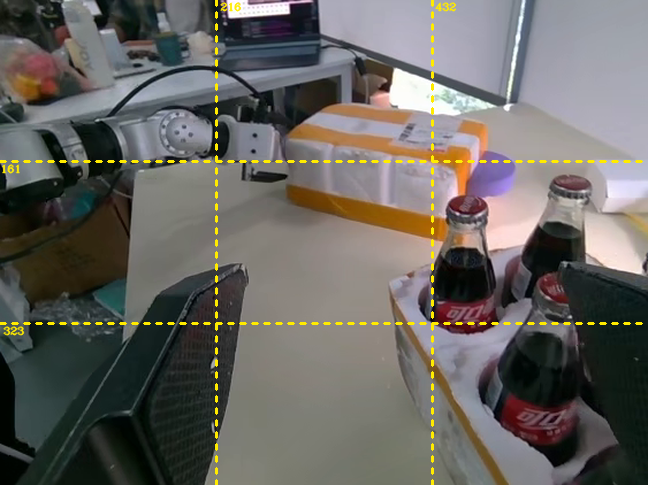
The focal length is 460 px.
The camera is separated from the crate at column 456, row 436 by 0.283 metres.
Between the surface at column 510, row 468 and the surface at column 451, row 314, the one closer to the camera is the surface at column 510, row 468.
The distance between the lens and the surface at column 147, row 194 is 0.732 metres.
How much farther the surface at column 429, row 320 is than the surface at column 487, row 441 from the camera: 0.092 metres.
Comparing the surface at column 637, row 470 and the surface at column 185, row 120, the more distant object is the surface at column 185, row 120.
